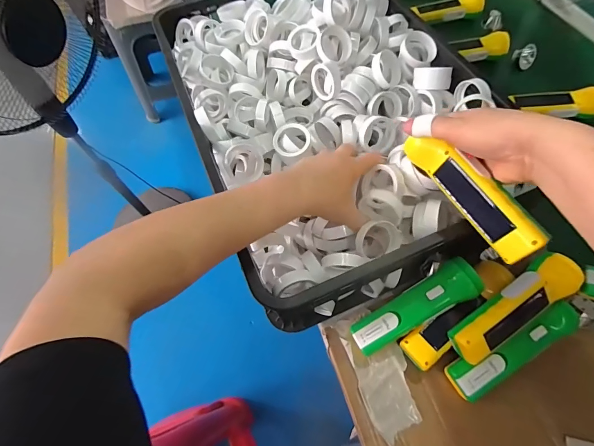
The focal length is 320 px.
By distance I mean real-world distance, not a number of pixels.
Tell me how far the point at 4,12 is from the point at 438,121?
0.680 meters

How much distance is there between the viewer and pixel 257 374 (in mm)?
1164

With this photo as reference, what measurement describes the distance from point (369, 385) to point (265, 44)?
0.531m

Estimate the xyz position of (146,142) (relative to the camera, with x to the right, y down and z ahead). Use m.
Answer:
(-0.775, -0.417, 1.670)

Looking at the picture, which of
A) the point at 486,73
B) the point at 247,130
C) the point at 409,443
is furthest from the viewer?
the point at 486,73

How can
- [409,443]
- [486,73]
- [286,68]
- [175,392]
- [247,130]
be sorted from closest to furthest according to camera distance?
[409,443] < [247,130] < [286,68] < [486,73] < [175,392]

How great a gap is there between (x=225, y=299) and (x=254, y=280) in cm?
88.7

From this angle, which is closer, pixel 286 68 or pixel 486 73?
pixel 286 68

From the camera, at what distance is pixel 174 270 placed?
270 mm

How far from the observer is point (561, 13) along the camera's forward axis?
730 millimetres

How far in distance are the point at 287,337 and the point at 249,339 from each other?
14.1cm

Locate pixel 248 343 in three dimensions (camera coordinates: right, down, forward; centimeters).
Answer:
(-17.7, 43.7, 117.6)

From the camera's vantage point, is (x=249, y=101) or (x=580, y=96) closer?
(x=249, y=101)

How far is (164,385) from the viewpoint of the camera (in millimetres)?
1089

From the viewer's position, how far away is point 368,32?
527 mm

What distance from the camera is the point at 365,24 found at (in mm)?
518

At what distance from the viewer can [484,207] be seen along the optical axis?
31.9 cm

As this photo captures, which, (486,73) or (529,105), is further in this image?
(486,73)

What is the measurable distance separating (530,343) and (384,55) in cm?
44.3

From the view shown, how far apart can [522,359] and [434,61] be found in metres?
0.429

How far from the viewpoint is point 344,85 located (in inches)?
19.28

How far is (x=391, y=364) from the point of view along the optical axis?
0.406 m

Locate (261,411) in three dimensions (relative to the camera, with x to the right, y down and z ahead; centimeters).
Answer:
(-12.3, 65.8, 113.1)
